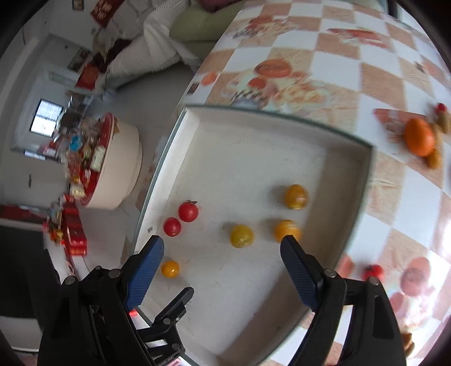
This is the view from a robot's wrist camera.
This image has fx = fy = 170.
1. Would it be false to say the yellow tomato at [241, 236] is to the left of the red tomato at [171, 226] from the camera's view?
yes
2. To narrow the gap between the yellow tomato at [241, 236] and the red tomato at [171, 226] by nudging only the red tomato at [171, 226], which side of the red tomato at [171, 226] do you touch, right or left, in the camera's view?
left
